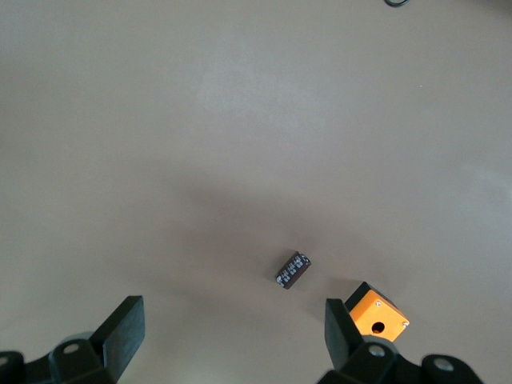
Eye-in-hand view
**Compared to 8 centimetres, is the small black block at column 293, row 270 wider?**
No.

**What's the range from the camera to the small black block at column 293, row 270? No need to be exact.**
Around 52 centimetres.

